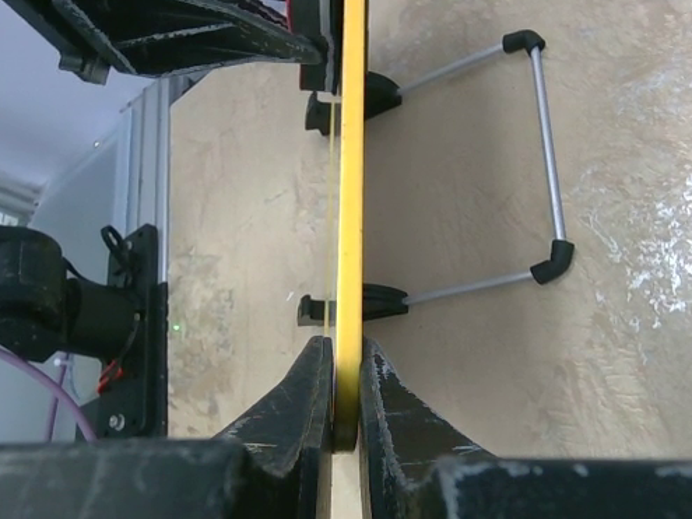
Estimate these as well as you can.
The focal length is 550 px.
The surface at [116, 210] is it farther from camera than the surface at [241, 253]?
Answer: yes
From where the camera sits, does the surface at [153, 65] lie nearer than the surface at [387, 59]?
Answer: yes
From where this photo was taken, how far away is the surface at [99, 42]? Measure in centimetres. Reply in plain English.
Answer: Estimated at 21.0 cm.
